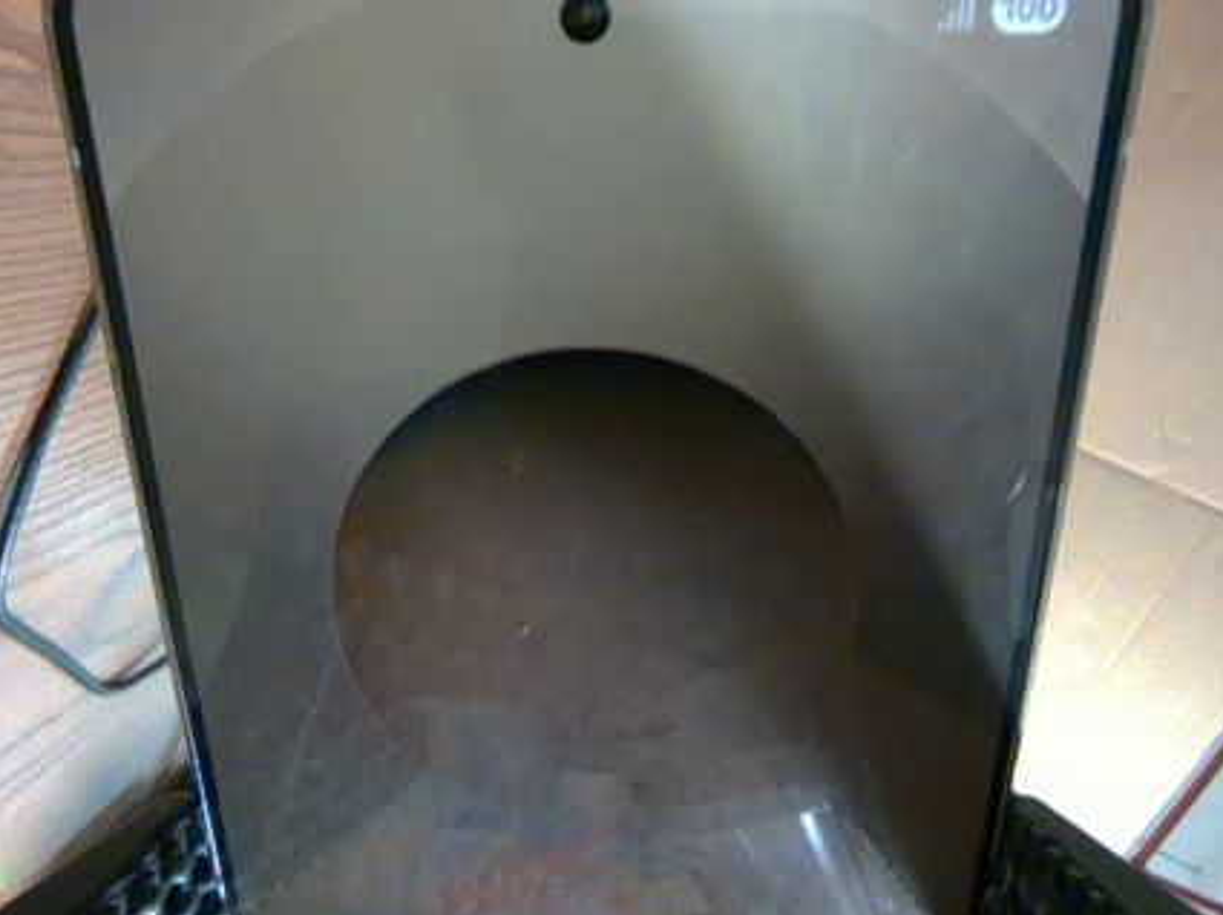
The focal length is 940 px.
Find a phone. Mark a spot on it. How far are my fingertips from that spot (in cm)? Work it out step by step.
Where the fingertips would meet: pixel (590, 851), depth ≈ 9.5 cm
Phone: pixel (597, 286), depth ≈ 7.4 cm
Forward = object depth - fingertip depth = 7.4 - 9.5 = -2.1 cm
Right of the fingertips ≈ 0.1 cm
Down from the fingertips ≈ -5.2 cm
Straight-line distance = sqrt(forward^2 + right^2 + down^2) = sqrt((-2.1)^2 + 0.1^2 + (-5.2)^2) = 5.6 cm
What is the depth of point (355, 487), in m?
0.08
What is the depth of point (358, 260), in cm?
7.2
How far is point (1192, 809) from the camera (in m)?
3.18
